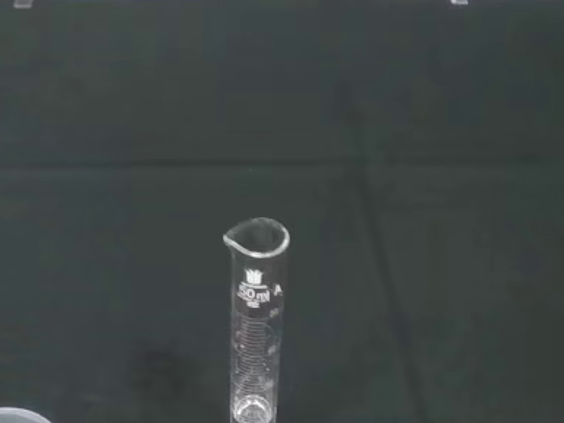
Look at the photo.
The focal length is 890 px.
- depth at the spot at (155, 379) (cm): 59.7
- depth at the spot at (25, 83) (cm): 86.3
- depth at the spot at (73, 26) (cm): 95.3
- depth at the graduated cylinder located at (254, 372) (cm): 47.0
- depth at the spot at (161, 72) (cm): 89.1
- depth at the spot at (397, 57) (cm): 92.9
